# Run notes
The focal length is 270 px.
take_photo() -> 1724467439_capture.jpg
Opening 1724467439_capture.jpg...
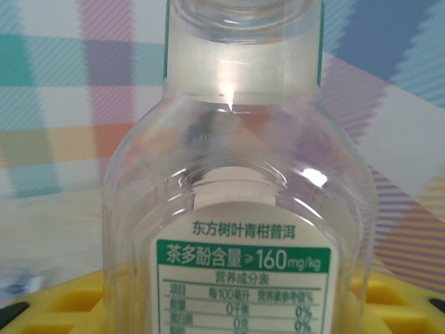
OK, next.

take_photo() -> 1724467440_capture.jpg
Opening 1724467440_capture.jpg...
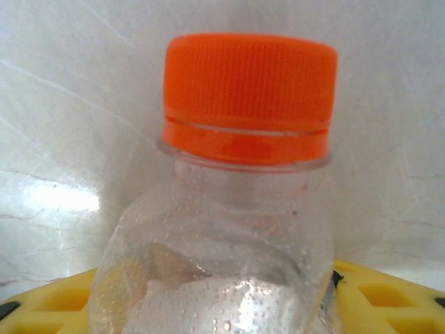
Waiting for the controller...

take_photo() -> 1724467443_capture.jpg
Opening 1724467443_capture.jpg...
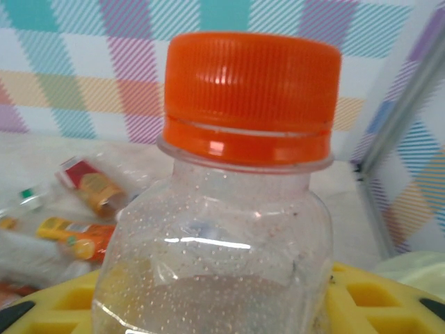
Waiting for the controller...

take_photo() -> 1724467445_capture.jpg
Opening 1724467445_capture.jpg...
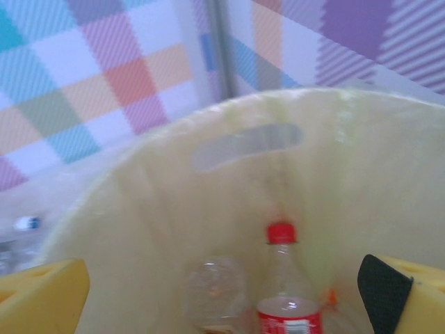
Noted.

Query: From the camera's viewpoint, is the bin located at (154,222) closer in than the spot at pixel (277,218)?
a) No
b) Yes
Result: b
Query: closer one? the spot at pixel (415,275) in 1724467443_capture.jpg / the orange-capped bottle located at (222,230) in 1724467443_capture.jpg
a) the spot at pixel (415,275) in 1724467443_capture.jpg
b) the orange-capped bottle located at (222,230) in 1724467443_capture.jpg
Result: b
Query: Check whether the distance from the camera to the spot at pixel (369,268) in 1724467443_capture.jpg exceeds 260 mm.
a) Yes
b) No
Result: a
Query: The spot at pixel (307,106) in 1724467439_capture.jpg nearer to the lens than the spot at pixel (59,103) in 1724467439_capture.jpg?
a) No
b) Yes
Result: b
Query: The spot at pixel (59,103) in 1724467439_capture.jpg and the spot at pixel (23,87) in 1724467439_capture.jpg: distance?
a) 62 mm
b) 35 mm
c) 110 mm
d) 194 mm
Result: a
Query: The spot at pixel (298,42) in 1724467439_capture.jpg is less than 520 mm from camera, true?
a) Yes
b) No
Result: a
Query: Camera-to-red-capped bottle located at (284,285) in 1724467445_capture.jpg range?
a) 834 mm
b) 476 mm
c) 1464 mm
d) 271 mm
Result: d
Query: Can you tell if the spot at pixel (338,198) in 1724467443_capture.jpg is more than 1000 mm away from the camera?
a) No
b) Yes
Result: a
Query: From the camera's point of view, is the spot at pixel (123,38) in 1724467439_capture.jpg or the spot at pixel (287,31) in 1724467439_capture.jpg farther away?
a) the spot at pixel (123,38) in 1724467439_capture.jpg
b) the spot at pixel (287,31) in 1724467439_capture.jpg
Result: a
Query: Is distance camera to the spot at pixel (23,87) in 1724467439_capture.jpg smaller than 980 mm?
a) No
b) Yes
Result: b
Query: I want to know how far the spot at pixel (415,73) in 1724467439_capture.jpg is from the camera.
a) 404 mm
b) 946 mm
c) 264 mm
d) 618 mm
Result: c
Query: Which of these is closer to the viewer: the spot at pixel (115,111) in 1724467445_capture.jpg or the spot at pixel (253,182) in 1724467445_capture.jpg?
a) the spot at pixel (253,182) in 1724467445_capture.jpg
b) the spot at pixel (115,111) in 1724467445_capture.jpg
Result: a
